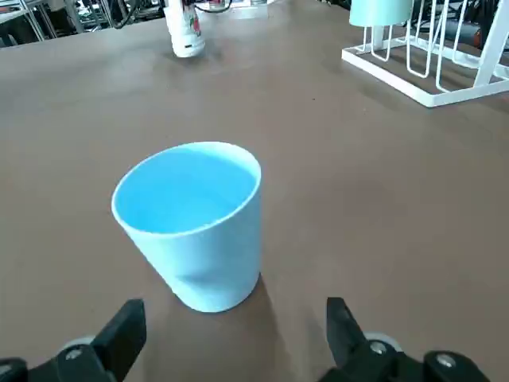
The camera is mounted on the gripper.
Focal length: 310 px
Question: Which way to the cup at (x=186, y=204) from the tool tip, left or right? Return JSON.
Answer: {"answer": "left"}

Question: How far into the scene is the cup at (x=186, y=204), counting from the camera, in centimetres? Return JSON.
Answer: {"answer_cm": 19.7}

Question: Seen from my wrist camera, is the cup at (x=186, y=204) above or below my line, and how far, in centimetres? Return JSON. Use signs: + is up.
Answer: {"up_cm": 4.1}

